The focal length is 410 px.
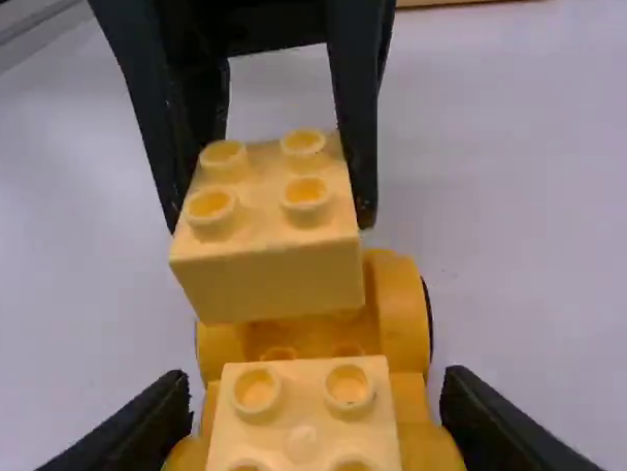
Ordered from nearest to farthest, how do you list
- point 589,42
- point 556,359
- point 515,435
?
point 515,435
point 556,359
point 589,42

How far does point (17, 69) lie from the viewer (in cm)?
35.1

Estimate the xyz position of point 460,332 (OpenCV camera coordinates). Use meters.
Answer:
(0.046, 0.030, 0.125)

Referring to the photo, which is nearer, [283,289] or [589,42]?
[283,289]

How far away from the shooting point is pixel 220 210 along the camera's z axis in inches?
2.88

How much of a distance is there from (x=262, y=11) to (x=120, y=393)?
4.88 inches

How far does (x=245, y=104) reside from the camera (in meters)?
0.26

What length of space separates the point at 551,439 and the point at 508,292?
0.266 feet

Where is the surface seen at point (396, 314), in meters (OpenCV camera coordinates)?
(0.020, 0.019, 0.096)

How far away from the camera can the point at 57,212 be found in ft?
0.63

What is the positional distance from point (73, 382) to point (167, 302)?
3.7 centimetres

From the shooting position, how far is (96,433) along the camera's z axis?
0.211 feet

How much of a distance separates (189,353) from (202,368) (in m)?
0.03

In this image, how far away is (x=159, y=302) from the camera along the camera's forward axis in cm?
14.6

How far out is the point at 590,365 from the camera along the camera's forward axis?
0.372ft

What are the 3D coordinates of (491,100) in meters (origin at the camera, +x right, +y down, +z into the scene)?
(0.104, -0.079, 0.235)

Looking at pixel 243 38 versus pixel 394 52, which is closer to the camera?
pixel 243 38

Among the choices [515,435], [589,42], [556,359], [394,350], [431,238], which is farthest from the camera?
[589,42]

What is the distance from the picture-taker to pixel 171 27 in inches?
3.43

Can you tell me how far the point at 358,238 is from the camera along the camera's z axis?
7.0 cm

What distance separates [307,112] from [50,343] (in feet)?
0.58

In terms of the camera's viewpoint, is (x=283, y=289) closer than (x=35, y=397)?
Yes

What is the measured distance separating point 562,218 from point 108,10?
16.4cm
